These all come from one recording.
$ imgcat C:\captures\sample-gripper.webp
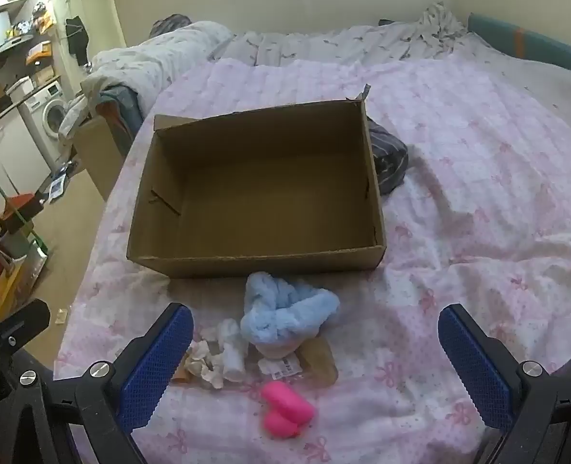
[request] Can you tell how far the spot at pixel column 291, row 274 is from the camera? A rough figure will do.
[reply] Estimated at 328 mm.
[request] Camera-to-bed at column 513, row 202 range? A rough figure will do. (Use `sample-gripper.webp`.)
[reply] Somewhere near 327 mm.
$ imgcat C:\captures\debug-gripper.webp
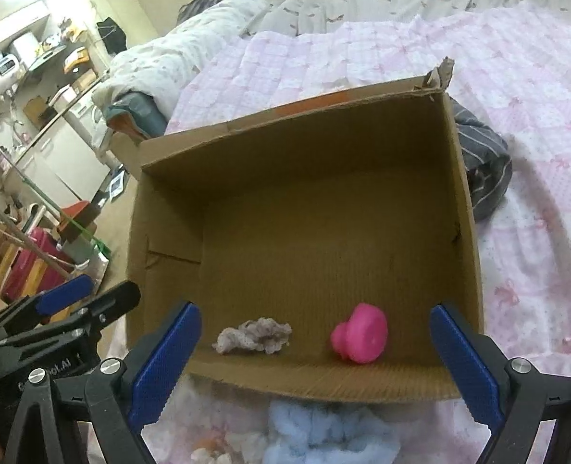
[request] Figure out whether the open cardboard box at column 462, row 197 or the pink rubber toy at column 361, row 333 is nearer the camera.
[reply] That would be the open cardboard box.
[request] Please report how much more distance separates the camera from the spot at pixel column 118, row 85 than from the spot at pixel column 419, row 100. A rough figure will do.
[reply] About 353 mm further away.
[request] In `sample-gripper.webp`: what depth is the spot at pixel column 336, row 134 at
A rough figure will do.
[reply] 376 mm, roughly.
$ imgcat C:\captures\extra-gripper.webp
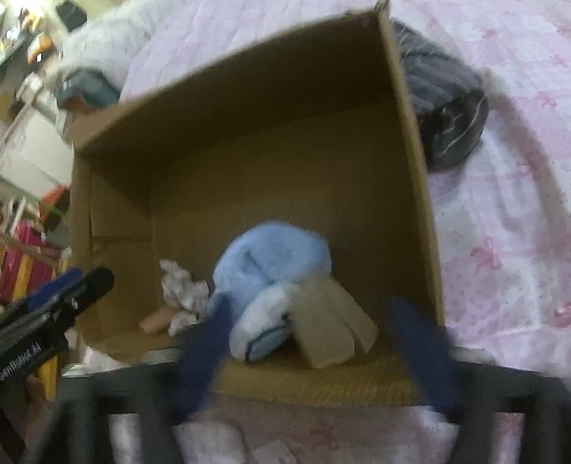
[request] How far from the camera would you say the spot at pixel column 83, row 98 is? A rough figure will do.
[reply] It's 439 mm away.
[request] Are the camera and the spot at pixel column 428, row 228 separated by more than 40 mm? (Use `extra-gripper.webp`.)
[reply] Yep
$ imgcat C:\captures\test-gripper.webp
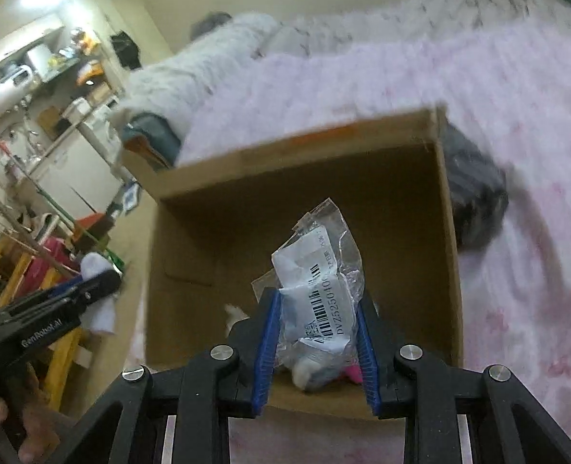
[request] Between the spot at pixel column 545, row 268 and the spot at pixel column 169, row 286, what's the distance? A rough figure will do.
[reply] roughly 393 mm
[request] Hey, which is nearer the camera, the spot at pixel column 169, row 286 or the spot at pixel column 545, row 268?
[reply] the spot at pixel column 545, row 268
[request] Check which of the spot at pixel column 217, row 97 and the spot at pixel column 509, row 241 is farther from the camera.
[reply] The spot at pixel column 217, row 97 is farther.
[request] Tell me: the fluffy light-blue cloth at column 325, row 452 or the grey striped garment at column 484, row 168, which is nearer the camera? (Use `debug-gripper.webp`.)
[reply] The fluffy light-blue cloth.
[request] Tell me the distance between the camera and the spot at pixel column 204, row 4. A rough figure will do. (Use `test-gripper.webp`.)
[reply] 1281 mm from the camera.
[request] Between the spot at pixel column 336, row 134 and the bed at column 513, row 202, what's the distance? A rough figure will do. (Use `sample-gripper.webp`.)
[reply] approx 275 mm
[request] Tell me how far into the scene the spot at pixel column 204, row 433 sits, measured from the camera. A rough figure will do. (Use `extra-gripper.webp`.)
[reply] About 199 mm from the camera.
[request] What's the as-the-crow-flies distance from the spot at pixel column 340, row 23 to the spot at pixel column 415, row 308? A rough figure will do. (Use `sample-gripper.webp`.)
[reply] Around 1760 mm, point to point.
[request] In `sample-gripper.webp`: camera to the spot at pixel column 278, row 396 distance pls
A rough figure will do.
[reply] Approximately 221 mm.
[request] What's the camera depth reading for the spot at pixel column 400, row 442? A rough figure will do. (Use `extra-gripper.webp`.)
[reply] 143 mm, roughly.
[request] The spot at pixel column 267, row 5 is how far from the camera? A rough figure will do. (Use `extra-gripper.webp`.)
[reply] It's roughly 574 mm from the lens.
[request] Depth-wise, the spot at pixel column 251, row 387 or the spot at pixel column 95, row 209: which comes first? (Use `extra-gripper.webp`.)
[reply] The spot at pixel column 251, row 387 is closer.
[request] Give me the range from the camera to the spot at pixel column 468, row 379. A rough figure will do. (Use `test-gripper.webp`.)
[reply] Maybe 63 mm.
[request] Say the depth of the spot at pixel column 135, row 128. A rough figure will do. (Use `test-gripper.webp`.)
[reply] 551 mm from the camera.
